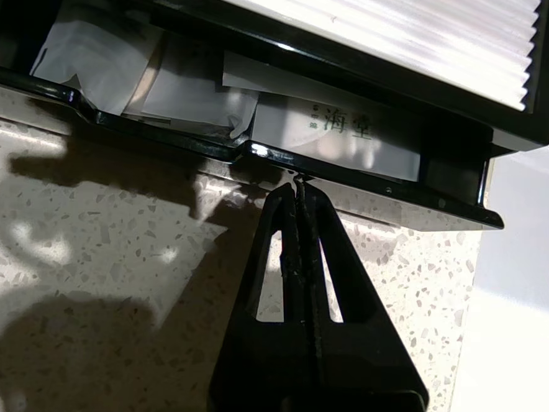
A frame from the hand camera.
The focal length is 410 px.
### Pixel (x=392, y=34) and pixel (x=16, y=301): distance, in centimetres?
14.9 centimetres

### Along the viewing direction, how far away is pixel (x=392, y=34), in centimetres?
11.3 centimetres

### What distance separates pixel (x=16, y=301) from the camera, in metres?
0.139 metres

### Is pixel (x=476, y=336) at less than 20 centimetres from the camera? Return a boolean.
False

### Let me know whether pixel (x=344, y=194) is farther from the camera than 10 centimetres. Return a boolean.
True

